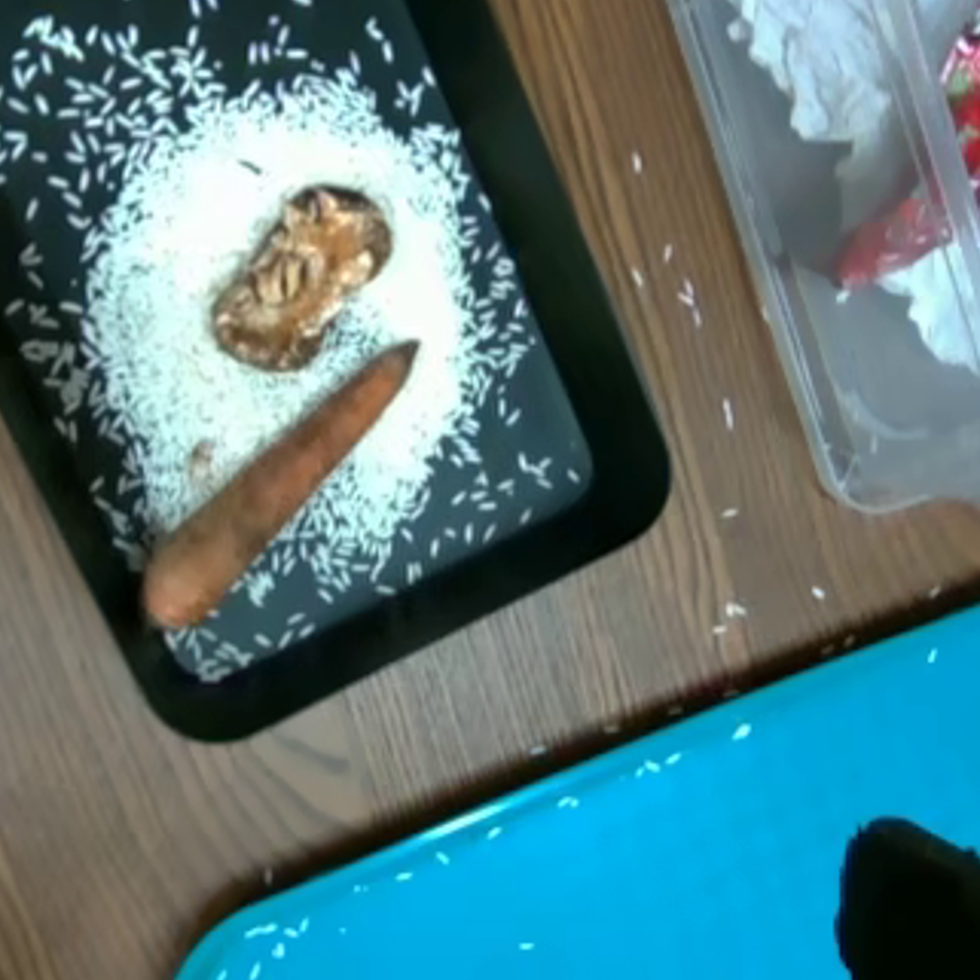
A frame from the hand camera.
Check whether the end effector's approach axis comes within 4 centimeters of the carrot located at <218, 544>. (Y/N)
N
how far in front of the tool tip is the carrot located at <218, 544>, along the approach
8.1 inches
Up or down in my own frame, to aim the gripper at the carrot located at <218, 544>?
down
